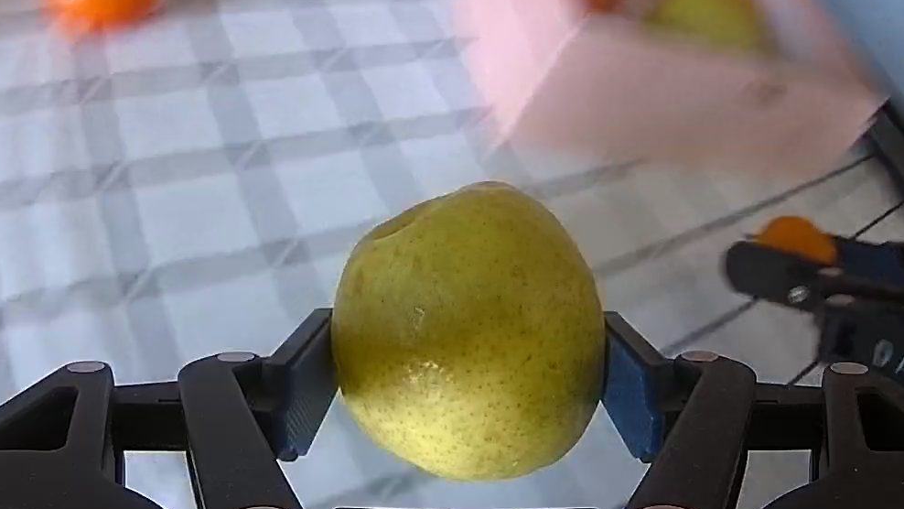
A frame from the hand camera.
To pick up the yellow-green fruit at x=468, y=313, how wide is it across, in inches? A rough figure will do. That'd be about 2 in.
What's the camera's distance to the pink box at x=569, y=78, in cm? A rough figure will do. It's 25 cm away.
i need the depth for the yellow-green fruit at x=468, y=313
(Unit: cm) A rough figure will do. The yellow-green fruit at x=468, y=313 sits about 12 cm away.
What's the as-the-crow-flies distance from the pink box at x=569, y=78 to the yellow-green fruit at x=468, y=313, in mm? ~150 mm
